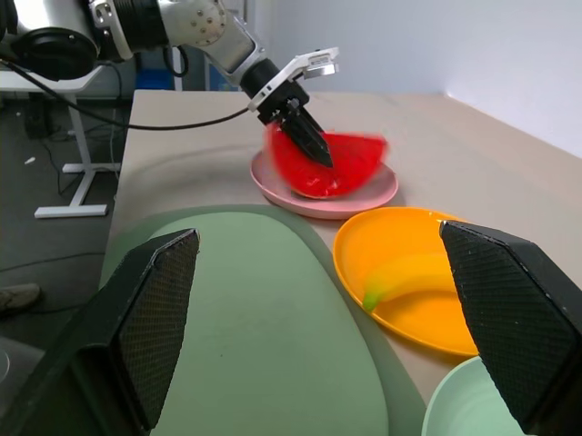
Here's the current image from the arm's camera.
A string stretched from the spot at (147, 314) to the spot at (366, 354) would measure 23 cm.
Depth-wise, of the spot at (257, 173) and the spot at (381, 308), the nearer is the spot at (381, 308).
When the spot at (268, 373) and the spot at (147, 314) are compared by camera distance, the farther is the spot at (268, 373).
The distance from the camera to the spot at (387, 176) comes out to 47 cm.
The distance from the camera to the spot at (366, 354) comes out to 27 cm.
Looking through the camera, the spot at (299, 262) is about 35 cm away.
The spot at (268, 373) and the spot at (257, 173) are 28 cm apart.
